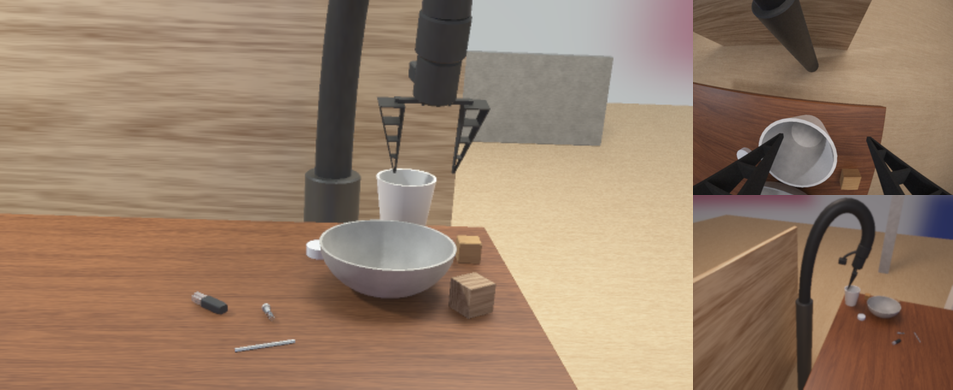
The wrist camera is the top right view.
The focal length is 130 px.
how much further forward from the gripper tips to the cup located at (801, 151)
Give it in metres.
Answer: roughly 0.052 metres
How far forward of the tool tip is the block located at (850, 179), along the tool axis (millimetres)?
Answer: roughly 32 millimetres
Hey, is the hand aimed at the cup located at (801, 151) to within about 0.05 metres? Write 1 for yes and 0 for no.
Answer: 0
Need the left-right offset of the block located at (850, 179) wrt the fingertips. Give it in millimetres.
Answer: right 37 millimetres
